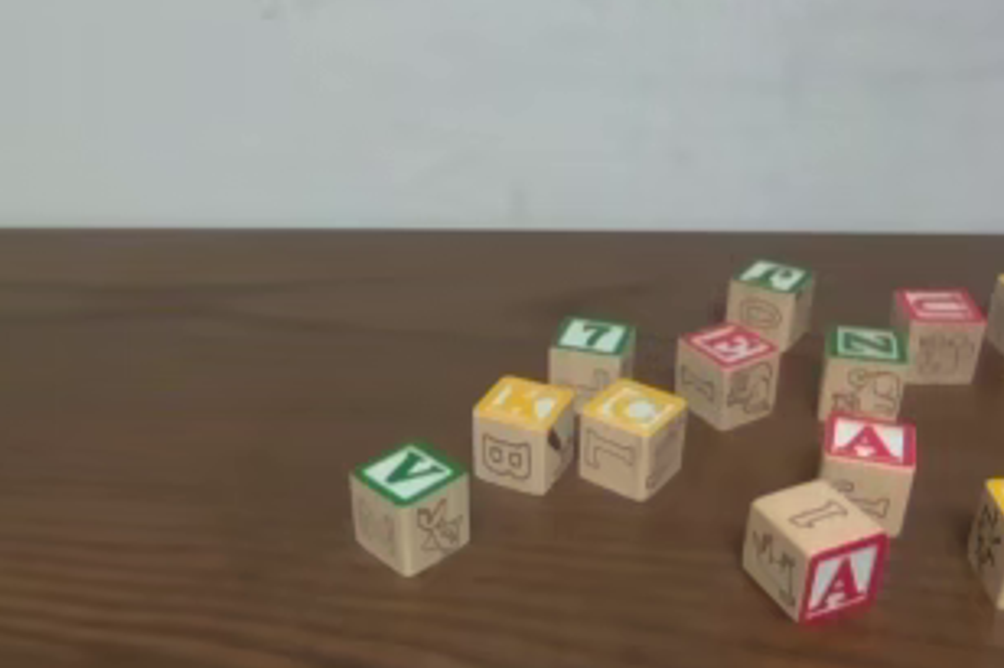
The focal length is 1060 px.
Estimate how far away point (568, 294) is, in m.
0.541
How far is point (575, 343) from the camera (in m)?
0.433
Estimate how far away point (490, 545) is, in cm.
37.7
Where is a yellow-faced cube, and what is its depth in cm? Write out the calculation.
Position in the image: (630, 428)
Opposite edges: (623, 493), (637, 383)
Size in the image = √((637 − 623)² + (493 − 383)²) = 111 px
Real size ≈ 4.1 cm
Distance = focal length × real size / size in the image = 1060 × 4.1 / 111 = 39.2 cm
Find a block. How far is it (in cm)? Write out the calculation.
Position in the image: (810, 542)
Opposite edges: (763, 499), (869, 605)
Size in the image = √((869 − 763)² + (605 − 499)²) = 150 px
Real size ≈ 4.8 cm
Distance = focal length × real size / size in the image = 1060 × 4.8 / 150 = 33.9 cm
